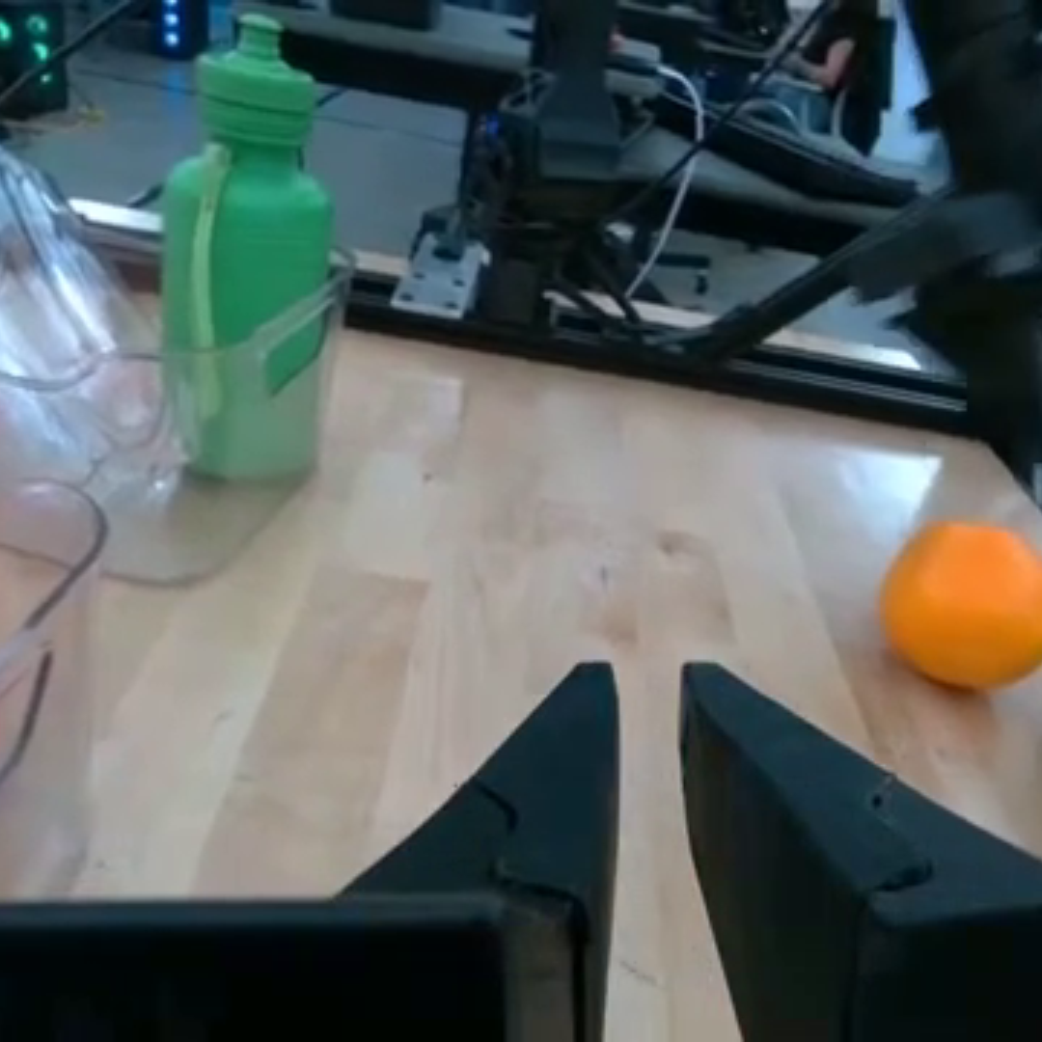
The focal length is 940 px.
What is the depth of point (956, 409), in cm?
67.8
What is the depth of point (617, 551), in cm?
46.9
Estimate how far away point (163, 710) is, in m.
0.326
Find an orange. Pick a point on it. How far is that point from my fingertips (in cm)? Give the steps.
Where the fingertips would meet: pixel (644, 695), depth ≈ 11.0 cm
Orange: pixel (971, 597), depth ≈ 38.5 cm
Forward = object depth − fingertip depth = 38.5 − 11.0 = 27.5 cm
Right of the fingertips ≈ 16.0 cm
Down from the fingertips ≈ 0.8 cm
Total distance = √(forward² + right² + down²) = √(27.5² + 16.0² + 0.8²) = 31.8 cm
